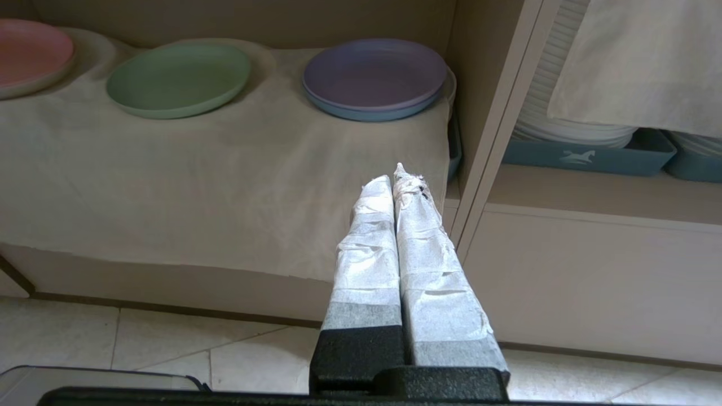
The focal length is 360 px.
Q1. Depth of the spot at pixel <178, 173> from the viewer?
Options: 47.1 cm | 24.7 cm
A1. 47.1 cm

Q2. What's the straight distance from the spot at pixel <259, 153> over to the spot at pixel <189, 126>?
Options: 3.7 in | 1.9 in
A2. 3.7 in

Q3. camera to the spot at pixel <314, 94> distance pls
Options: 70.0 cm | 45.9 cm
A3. 45.9 cm

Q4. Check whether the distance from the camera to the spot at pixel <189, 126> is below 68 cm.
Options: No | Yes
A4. Yes

